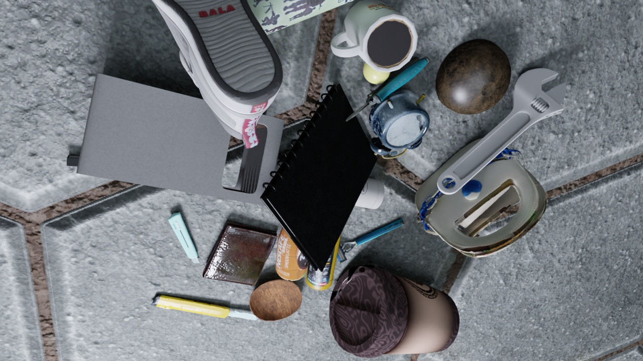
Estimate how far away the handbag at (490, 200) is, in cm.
76.8
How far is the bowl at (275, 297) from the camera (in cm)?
89.9
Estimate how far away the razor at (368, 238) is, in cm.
87.9
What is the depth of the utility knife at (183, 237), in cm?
78.2
